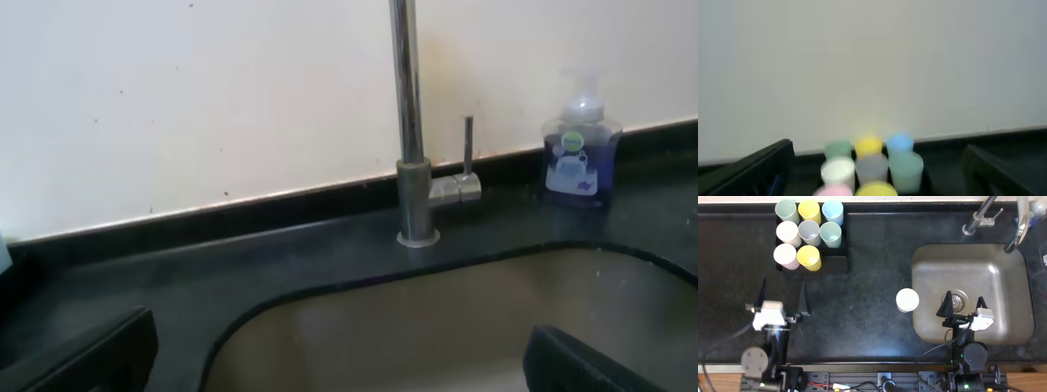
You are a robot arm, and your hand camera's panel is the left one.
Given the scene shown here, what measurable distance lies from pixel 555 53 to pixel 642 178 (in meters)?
0.21

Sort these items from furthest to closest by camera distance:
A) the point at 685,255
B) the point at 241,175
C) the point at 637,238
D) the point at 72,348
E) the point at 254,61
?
the point at 241,175, the point at 254,61, the point at 637,238, the point at 685,255, the point at 72,348

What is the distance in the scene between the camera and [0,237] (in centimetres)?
45.6

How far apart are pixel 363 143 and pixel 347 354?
10.45 inches

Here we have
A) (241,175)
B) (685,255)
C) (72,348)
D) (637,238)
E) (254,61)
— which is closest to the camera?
(72,348)

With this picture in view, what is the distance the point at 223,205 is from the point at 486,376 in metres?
0.39

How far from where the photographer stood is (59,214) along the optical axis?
50.0 cm

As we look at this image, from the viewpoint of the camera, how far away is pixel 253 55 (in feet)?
1.50

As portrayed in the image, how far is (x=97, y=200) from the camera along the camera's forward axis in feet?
1.64

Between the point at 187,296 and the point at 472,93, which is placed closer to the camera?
the point at 187,296

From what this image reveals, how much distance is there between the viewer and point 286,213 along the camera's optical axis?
1.707 feet

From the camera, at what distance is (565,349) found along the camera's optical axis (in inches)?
3.27

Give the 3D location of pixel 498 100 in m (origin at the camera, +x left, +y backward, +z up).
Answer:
(-0.201, -0.519, 0.128)

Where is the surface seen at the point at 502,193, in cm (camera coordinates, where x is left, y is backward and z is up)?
(-21.2, -53.3, 0.3)

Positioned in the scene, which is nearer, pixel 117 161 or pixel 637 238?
pixel 637 238

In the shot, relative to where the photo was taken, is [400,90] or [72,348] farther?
[400,90]

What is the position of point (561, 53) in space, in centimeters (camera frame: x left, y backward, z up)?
(-28.0, -50.7, 18.8)

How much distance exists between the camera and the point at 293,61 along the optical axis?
46.5 centimetres

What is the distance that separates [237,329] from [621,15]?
0.60 metres

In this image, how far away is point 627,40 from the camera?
51.2cm

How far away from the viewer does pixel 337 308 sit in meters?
0.40

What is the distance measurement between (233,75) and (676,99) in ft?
2.01

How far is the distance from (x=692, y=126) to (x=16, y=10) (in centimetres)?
87.6
